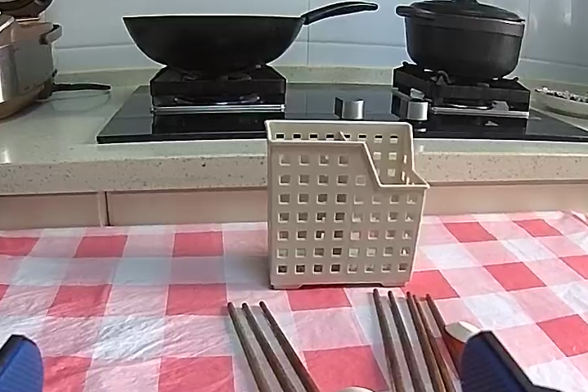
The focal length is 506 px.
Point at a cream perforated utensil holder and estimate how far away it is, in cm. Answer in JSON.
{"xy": [340, 205], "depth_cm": 45.1}
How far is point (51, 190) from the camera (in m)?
0.570
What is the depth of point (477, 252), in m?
0.549
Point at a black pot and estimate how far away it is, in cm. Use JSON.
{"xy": [462, 37], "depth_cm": 77.8}
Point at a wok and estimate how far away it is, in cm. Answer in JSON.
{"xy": [221, 39], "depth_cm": 73.0}
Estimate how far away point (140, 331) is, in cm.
41.6
